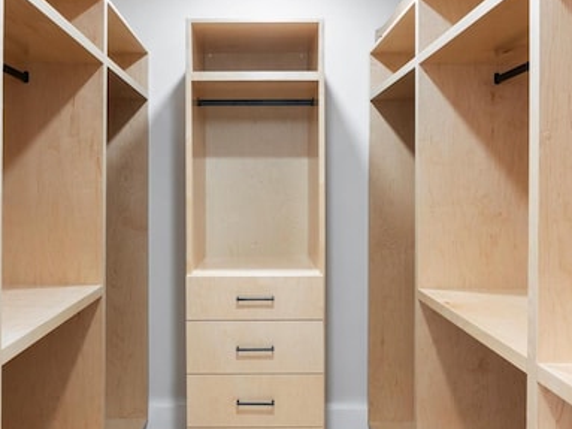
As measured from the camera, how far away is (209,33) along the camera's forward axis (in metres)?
2.33

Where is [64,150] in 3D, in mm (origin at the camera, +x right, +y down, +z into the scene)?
(-680, -198, 1784)

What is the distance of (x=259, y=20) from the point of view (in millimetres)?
2144

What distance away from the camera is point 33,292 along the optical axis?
170 centimetres

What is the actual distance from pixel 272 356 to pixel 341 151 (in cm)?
102

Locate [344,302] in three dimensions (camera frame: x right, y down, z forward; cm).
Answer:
(26, 40, 274)

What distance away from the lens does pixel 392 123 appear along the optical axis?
2613 mm

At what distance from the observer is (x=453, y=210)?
1862 mm

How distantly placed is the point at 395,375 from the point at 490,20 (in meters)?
1.76

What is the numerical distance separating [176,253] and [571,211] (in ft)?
6.20

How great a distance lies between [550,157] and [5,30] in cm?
130

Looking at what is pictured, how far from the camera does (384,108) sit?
8.61 ft

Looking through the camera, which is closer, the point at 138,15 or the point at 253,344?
the point at 253,344

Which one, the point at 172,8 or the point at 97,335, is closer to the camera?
the point at 97,335

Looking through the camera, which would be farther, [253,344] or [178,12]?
[178,12]

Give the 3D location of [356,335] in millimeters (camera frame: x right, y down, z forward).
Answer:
(314, 544, 2751)

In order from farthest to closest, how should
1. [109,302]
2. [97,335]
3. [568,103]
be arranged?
[109,302] → [97,335] → [568,103]

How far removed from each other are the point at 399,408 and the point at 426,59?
5.33ft

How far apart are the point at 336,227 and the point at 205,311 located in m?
0.84

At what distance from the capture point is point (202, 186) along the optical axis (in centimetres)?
261

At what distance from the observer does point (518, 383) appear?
186cm

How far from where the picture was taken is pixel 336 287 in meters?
2.73

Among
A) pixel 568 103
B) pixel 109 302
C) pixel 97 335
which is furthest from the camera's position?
pixel 109 302
